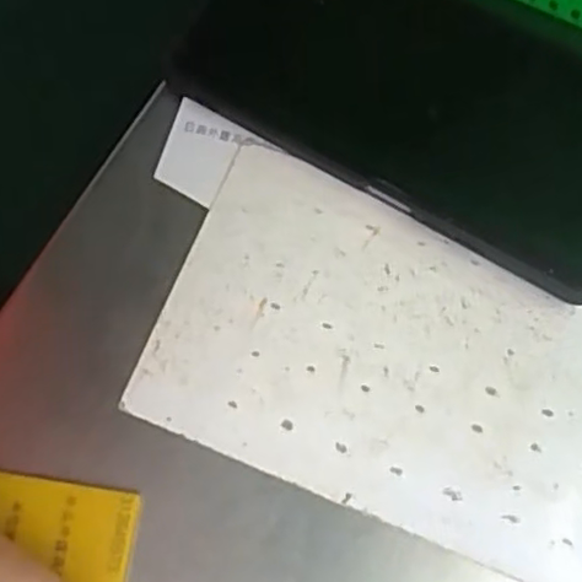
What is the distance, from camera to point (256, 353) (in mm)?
240

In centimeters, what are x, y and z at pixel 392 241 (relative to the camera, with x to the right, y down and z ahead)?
(3.3, -1.6, 24.8)

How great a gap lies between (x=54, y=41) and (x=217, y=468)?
1.75m

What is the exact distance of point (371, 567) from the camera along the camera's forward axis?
22.5 cm

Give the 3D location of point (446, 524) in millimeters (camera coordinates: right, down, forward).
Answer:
(46, 69, 224)

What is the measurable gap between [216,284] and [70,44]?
1698 millimetres

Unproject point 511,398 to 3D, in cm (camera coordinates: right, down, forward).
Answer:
(6.8, 3.3, 23.1)

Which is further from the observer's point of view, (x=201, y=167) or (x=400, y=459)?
(x=201, y=167)

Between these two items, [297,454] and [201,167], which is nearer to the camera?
[297,454]

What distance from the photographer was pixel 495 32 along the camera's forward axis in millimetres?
262

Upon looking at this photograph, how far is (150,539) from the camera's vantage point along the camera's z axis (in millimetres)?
231

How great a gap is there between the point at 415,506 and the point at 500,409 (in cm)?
3.9

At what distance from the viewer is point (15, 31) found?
69.26 inches

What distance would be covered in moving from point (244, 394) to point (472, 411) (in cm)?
7.0

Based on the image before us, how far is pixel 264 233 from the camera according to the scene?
0.821 feet

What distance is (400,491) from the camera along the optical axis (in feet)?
0.74

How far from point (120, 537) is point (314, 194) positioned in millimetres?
124

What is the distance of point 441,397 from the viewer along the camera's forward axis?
0.23 m

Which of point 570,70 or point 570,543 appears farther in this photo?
point 570,70

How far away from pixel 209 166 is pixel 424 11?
0.314ft

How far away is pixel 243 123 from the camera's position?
261 millimetres
